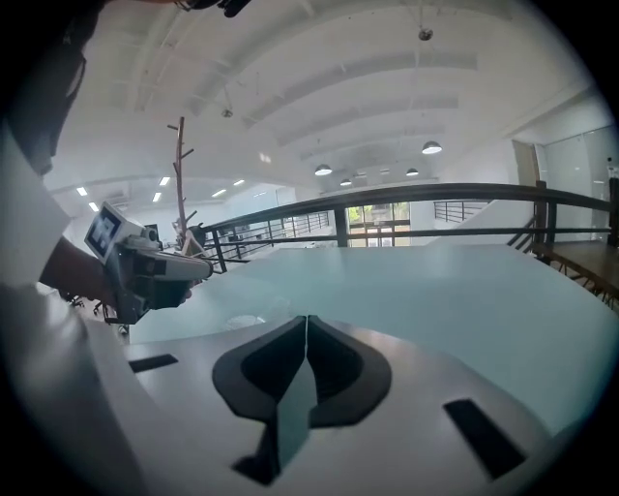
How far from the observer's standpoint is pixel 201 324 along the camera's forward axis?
0.265 m

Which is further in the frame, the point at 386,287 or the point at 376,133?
the point at 376,133

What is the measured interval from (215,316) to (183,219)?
2.464 ft

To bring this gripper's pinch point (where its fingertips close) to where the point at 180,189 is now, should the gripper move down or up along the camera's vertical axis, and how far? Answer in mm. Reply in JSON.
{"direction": "up", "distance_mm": 382}

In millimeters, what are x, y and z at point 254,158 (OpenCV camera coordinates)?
(-1684, -2664, 4001)

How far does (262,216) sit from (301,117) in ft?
12.587

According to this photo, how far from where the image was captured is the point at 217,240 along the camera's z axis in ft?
4.830

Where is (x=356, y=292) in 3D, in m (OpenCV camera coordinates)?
(0.116, 0.118, 0.341)

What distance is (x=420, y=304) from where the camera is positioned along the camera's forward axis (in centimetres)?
24.5

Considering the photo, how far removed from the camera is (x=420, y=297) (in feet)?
0.870

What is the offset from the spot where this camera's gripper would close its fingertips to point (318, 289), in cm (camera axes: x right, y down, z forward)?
(3.3, 6.8, 27.6)

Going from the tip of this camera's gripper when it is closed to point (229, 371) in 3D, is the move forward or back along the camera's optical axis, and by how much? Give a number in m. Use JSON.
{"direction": "back", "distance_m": 0.066}

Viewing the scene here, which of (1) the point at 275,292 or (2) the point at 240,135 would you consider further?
(2) the point at 240,135

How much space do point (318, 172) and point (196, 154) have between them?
3.390m

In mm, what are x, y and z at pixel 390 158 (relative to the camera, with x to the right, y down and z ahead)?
(3096, -3275, 4682)

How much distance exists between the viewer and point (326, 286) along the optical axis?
39.2 cm

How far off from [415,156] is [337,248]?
618.3 cm

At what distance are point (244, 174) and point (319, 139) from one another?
2.636 m

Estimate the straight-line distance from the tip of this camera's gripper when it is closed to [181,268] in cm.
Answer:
16.3

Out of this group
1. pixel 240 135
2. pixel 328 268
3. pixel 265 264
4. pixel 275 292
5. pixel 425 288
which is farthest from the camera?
pixel 240 135

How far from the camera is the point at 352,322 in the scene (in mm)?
246

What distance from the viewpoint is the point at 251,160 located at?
3967 mm

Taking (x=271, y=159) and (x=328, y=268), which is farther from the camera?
(x=271, y=159)

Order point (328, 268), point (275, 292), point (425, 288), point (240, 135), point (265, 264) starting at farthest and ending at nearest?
point (240, 135) > point (265, 264) > point (328, 268) > point (275, 292) > point (425, 288)

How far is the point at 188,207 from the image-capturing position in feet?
13.147

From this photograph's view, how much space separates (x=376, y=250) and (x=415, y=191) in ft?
1.149

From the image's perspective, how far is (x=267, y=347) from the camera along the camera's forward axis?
64 mm
